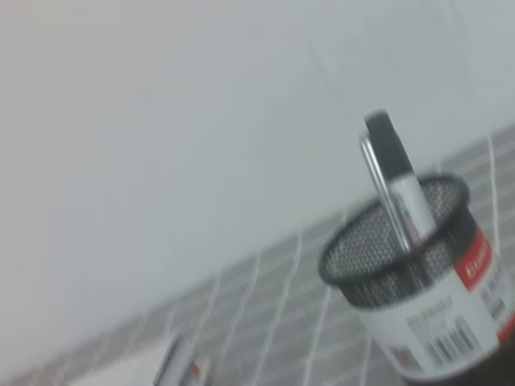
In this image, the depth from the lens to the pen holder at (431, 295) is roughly 43.6 centimetres.
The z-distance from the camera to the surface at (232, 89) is 81.0 centimetres.
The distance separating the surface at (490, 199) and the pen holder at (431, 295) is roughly 24.8 centimetres.
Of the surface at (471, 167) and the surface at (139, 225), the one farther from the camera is the surface at (139, 225).
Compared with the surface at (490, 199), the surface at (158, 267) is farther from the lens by 25.2 centimetres.
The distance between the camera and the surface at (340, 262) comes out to 47.9 centimetres.
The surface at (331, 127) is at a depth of 80.7 centimetres.
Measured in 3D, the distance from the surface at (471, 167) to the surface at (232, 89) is 22.2 centimetres.
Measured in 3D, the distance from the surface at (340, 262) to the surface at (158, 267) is 46.2 centimetres.
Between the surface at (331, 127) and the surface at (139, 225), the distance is 22.2 centimetres.
